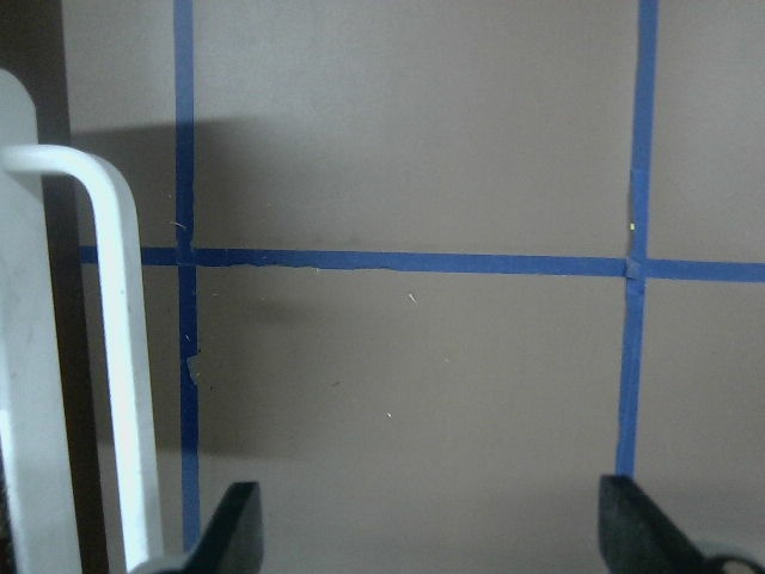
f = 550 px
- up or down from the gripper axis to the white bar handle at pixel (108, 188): up
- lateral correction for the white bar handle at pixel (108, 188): left
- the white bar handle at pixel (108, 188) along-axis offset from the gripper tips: 0.01 meters
